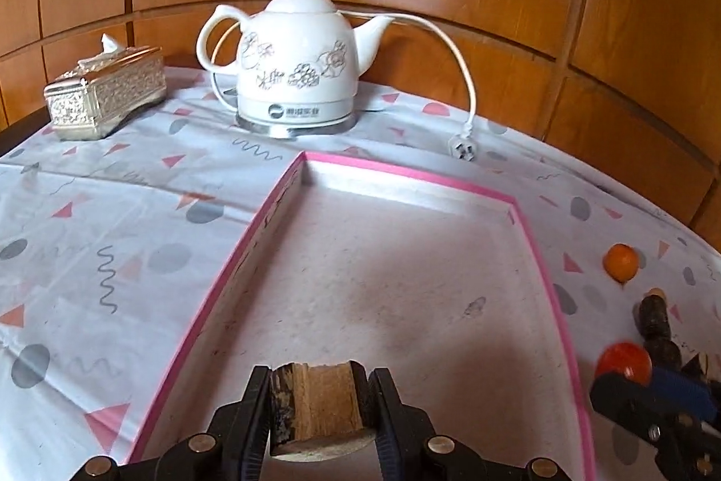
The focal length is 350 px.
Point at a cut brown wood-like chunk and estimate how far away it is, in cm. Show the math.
Pixel: (317, 414)
Edge pixels: (271, 413), (361, 411)
Size in pixels = √((361 − 271)² + (413 − 411)²) = 90 px
Physical size ≈ 2.6 cm
Depth = focal length × physical size / size in pixels = 350 × 2.6 / 90 = 10.1 cm
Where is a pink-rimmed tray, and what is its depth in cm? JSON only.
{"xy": [524, 237], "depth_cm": 23.1}
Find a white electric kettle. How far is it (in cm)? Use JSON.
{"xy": [297, 68], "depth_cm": 32.3}
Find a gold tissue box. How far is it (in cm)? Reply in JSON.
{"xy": [105, 91], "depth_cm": 35.7}
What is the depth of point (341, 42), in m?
0.321
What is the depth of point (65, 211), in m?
0.263
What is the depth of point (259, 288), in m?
0.207
